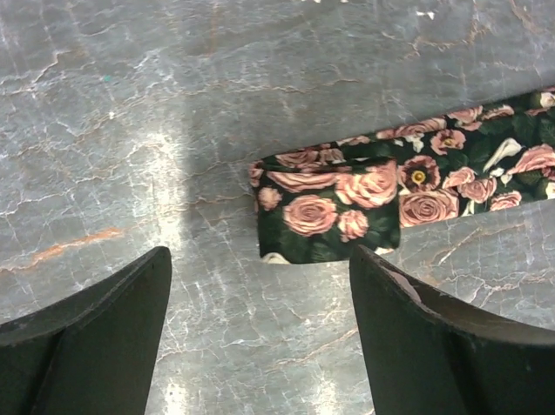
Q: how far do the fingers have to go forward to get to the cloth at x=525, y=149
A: ~2.8 inches
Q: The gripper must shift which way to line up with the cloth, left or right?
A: Right
